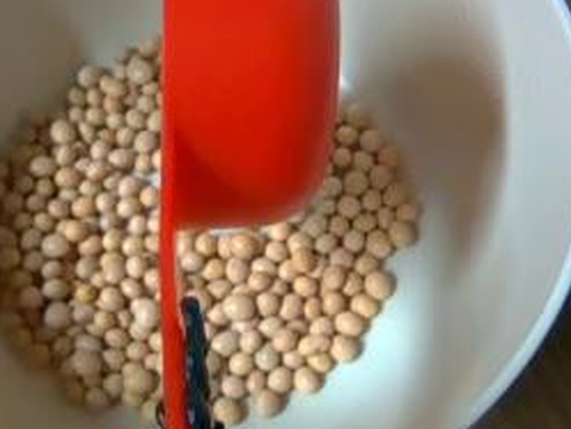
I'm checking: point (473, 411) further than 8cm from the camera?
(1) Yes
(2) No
(1) Yes
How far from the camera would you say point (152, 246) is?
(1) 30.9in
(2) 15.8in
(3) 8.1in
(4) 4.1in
(3) 8.1in
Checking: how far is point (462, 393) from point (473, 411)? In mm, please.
14mm
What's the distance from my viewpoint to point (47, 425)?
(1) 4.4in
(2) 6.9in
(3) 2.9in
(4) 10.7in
(2) 6.9in
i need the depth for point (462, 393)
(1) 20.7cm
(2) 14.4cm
(2) 14.4cm
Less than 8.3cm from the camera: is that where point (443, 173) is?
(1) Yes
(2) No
(2) No
